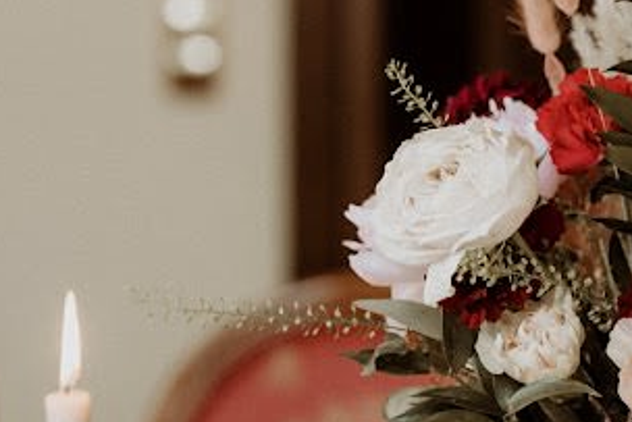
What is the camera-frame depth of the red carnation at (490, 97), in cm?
116.5
